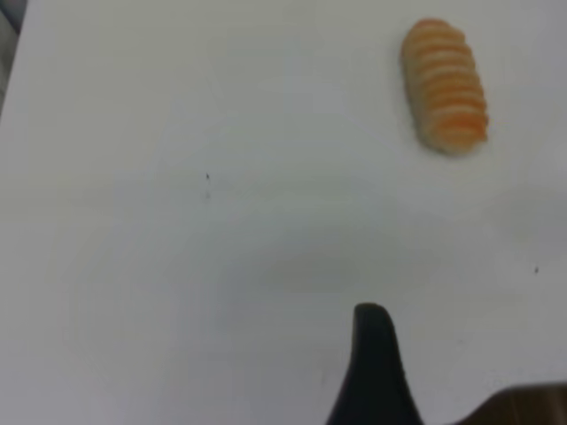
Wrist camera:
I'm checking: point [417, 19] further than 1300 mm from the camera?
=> no
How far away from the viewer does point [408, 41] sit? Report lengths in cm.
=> I'd estimate 53.8 cm.
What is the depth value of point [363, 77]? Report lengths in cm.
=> It's roughly 55.4 cm from the lens.
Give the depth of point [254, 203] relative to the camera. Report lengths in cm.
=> Approximately 48.7 cm.
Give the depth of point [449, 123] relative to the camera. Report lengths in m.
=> About 0.475 m.
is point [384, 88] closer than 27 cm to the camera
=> no
